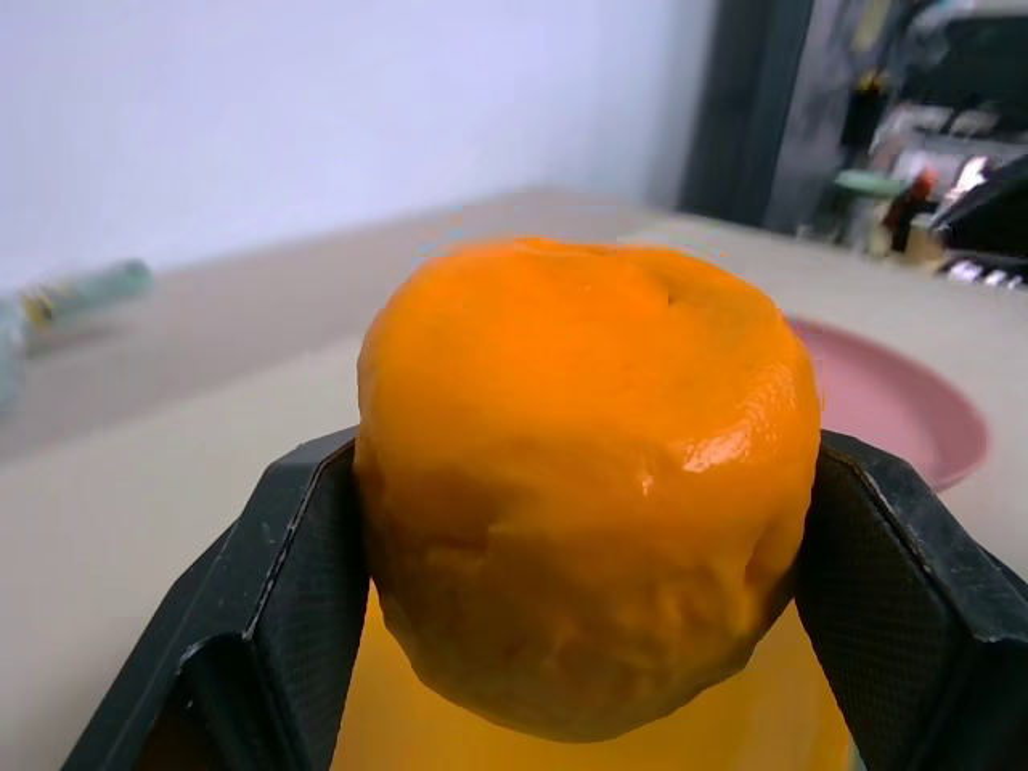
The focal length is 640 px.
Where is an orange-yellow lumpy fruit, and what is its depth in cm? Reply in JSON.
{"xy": [587, 482], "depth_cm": 6.2}
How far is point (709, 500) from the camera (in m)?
0.064
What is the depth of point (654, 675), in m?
0.069
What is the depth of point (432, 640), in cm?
7.4
